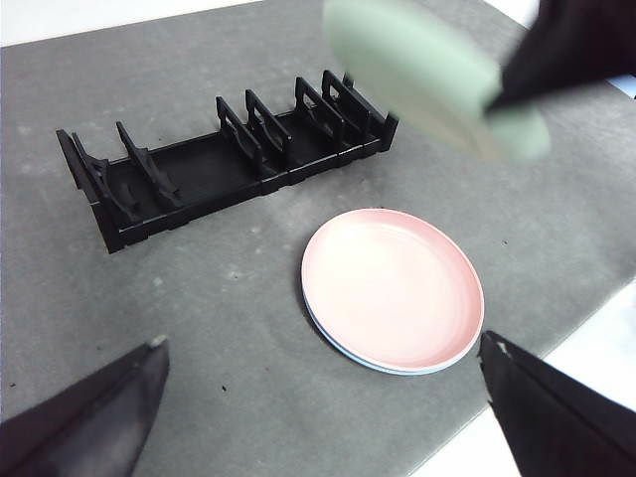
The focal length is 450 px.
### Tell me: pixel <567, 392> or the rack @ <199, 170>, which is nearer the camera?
Pixel <567, 392>.

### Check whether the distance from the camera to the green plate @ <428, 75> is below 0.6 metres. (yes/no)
Yes.

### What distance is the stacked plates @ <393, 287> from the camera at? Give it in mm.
508 millimetres.

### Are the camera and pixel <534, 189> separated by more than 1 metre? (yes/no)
No.

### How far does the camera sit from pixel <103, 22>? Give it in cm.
74.1 centimetres.

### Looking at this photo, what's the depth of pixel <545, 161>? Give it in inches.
27.9 inches.

